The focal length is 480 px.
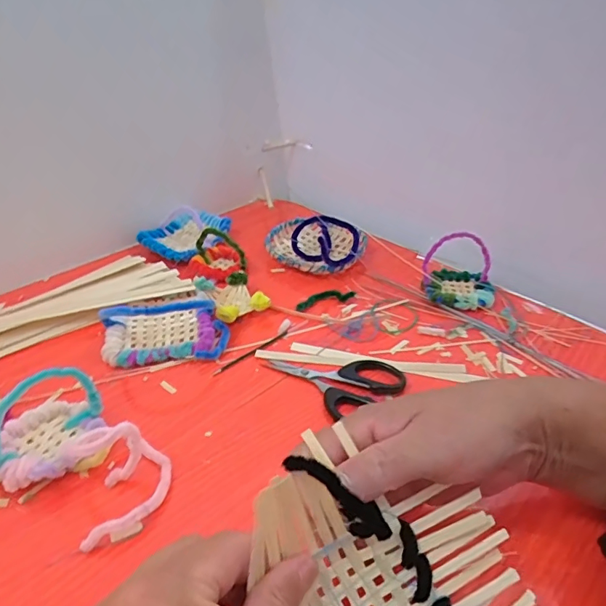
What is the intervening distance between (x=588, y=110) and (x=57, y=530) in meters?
0.378

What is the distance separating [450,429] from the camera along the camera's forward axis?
226 mm

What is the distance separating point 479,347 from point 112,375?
0.309 metres

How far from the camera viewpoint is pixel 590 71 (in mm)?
214

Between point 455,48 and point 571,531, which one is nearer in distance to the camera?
point 571,531

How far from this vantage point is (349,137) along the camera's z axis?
0.643 meters

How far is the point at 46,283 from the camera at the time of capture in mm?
512

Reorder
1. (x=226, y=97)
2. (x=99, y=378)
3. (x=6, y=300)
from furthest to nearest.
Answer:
(x=226, y=97), (x=6, y=300), (x=99, y=378)

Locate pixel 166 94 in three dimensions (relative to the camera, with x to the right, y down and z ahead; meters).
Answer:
(-0.186, -0.284, 0.660)

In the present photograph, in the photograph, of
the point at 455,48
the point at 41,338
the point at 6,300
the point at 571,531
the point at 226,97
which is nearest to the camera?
the point at 571,531

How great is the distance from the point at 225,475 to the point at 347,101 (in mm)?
448

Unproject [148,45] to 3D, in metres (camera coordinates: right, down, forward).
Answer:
(-0.200, -0.334, 0.629)

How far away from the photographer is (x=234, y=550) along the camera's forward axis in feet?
0.611

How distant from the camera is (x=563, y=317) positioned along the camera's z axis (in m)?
0.457

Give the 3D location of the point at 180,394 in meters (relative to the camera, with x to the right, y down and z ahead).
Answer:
(-0.095, 0.071, 0.376)

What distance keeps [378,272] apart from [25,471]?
365mm

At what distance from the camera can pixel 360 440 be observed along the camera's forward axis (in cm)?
24.4

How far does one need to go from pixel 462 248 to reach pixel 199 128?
391 millimetres

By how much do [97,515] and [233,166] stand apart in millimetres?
507

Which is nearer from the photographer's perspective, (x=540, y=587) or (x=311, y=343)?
(x=540, y=587)

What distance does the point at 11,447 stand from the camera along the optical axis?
31.9 cm

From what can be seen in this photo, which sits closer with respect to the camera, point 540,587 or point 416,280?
point 540,587

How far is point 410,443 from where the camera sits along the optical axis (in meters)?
0.222
